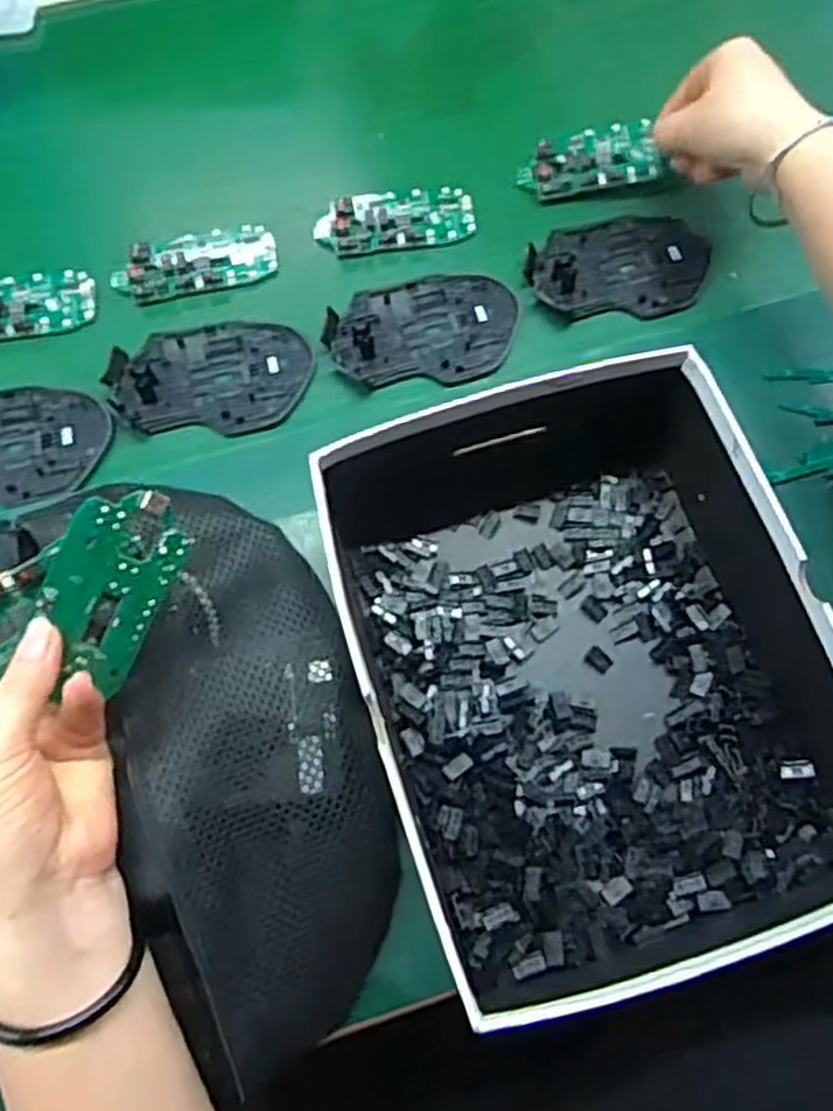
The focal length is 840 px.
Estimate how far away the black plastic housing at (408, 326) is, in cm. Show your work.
Edges: (320, 337), (517, 327)
Actual span: about 11.9 cm
Span in pixels = sqrt((517 - 320)^2 + (337 - 327)^2) = 197 px
Depth = focal length * actual span / span in pixels = 840 * 11.9 / 197 = 50.7 cm
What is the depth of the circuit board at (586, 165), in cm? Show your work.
Edges: (517, 184), (664, 157)
Actual span: about 9.6 cm
Span in pixels = sqrt((664 - 517)^2 + (184 - 157)^2) = 149 px
Depth = focal length * actual span / span in pixels = 840 * 9.6 / 149 = 54.1 cm
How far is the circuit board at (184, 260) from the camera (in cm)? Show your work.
Edges: (109, 279), (277, 250)
Actual span: about 10.6 cm
Span in pixels = sqrt((277 - 109)^2 + (279 - 250)^2) = 170 px
Depth = focal length * actual span / span in pixels = 840 * 10.6 / 170 = 52.4 cm
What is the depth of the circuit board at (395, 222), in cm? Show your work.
Edges: (312, 233), (475, 213)
Actual span: about 10.4 cm
Span in pixels = sqrt((475 - 312)^2 + (233 - 213)^2) = 164 px
Depth = focal length * actual span / span in pixels = 840 * 10.4 / 164 = 53.3 cm
